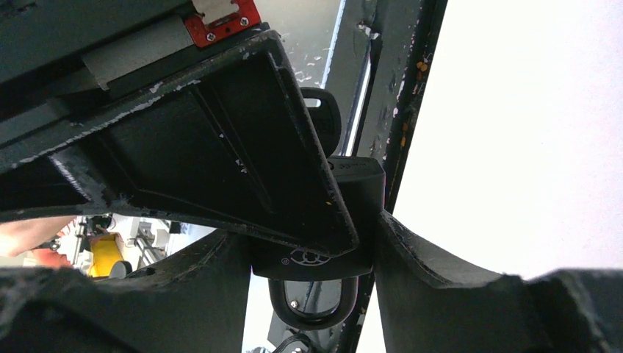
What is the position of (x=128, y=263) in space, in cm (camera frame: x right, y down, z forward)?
(-115.6, 53.9, 194.9)

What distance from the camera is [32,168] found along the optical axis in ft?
0.266

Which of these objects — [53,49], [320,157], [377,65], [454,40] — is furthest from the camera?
[377,65]

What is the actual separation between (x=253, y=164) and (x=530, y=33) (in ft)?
0.867

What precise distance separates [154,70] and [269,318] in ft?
1.361

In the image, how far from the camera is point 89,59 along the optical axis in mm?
73

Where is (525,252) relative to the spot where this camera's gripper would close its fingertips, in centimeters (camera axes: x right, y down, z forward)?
(15.4, 3.7, 7.8)

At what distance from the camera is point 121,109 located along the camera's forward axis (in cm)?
7.2

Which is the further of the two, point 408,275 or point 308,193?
point 308,193

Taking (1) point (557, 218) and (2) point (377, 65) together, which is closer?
(1) point (557, 218)

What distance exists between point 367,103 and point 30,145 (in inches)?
12.83

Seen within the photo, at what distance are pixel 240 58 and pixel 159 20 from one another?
2.0 cm

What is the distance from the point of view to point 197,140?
8.8 cm

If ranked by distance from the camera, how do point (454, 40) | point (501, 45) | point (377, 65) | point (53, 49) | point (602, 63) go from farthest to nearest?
point (377, 65) > point (454, 40) > point (501, 45) > point (602, 63) > point (53, 49)

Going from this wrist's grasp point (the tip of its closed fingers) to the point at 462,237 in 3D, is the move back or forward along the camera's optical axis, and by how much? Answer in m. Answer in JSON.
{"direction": "forward", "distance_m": 0.112}

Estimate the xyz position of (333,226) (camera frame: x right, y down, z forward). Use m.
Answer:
(0.007, 0.018, 0.118)

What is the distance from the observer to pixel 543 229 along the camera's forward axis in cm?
22.1

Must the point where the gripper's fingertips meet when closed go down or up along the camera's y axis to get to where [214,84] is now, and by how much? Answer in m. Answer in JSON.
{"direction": "up", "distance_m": 0.041}

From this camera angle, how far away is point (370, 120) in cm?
35.1

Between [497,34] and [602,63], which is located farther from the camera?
[497,34]

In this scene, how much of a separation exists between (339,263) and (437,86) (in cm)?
23.2

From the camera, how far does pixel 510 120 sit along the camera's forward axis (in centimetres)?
24.7

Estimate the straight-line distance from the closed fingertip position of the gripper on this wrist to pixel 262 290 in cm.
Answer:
34.3

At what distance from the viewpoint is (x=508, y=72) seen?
0.254m

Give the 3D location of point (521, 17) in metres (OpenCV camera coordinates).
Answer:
(0.167, -0.129, 0.253)

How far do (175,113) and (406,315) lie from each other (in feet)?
0.274

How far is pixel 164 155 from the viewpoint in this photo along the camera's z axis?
0.088m
